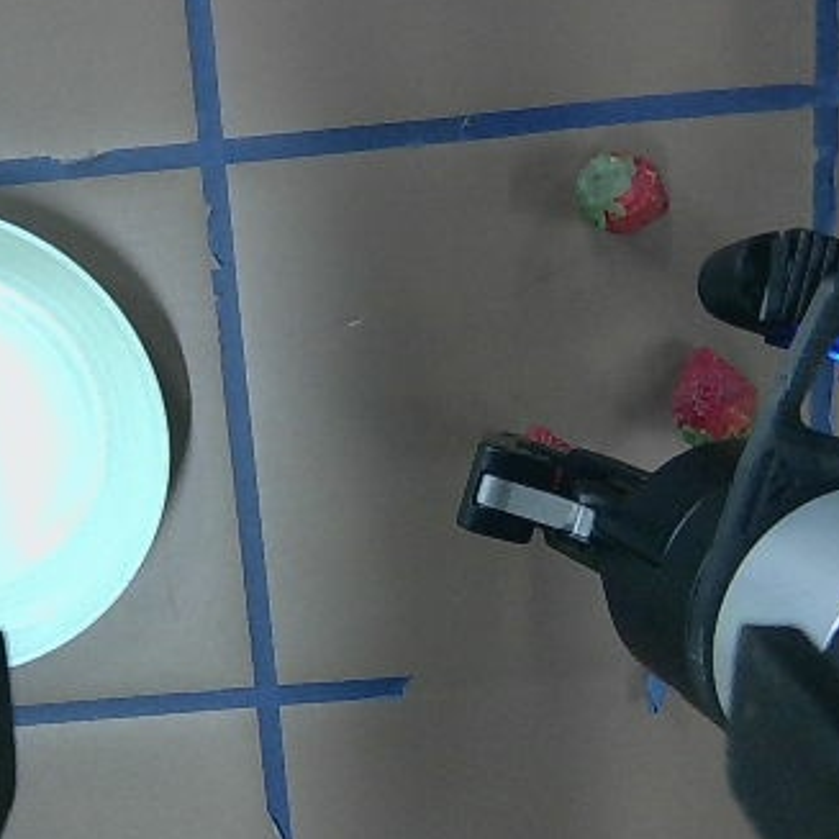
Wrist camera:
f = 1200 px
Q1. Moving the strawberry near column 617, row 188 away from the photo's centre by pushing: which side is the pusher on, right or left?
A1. left

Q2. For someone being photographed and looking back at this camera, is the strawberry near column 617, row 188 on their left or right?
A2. left

